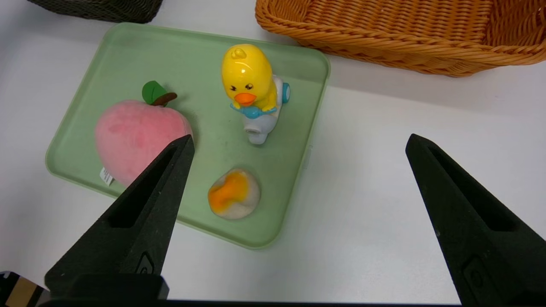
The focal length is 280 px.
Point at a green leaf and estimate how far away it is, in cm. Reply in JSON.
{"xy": [154, 91], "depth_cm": 36.5}
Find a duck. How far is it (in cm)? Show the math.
Location: (247, 71)
Endpoints: (223, 85), (272, 73)
Apparent size = √((272 - 223)² + (85 - 73)²) = 50 px
Real size ≈ 5.1 cm
Distance from the camera = focal length · real size / apparent size = 280 · 5.1 / 50 = 28.6 cm
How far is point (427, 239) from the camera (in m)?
0.296
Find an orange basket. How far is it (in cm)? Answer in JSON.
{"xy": [421, 26], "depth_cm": 35.4}
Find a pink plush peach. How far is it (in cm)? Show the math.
Location: (139, 126)
Endpoints: (101, 161), (166, 107)
Apparent size = √((166 - 101)² + (161 - 107)²) = 85 px
Real size ≈ 10.0 cm
Distance from the camera = focal length · real size / apparent size = 280 · 10.0 / 85 = 32.9 cm
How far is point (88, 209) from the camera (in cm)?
39.0
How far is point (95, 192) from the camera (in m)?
0.394
